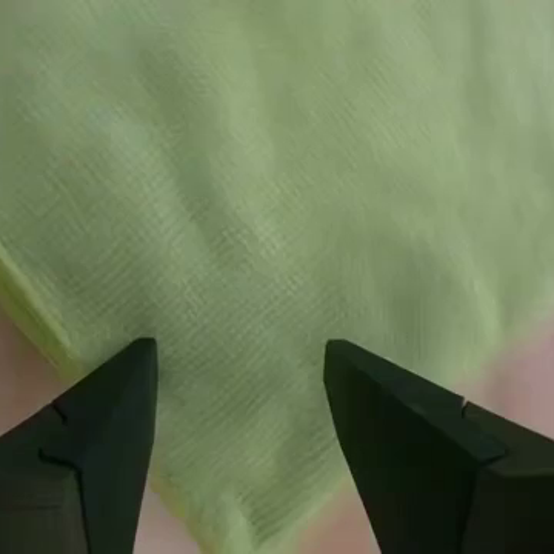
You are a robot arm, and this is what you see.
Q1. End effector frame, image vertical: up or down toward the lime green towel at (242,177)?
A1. up

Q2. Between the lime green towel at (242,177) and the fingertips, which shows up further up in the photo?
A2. the lime green towel at (242,177)

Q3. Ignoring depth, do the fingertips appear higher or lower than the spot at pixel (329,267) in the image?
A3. lower

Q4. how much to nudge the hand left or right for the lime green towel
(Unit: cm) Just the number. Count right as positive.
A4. -0.3

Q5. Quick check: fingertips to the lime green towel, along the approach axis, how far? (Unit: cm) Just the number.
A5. 2.1

